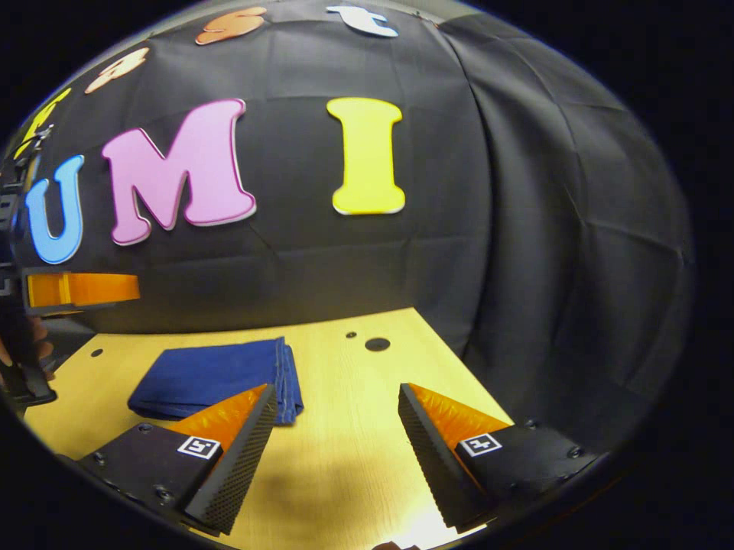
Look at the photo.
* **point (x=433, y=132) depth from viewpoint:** 19.1 inches
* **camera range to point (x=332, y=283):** 21.6 inches
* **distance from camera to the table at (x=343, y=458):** 9.2 inches
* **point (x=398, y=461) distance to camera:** 9.0 inches
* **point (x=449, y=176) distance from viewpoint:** 21.0 inches
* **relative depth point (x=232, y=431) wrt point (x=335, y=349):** -16.2 inches
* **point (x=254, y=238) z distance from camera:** 17.8 inches
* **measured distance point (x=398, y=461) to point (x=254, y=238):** 19.8 inches
